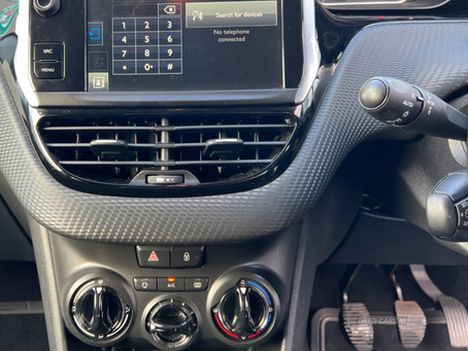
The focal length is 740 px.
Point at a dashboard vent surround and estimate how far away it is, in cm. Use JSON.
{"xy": [166, 146], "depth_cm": 58.8}
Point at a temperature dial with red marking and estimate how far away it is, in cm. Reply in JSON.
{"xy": [244, 311], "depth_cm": 60.9}
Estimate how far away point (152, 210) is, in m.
0.591
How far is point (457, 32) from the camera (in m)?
0.650
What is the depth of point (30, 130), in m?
0.611
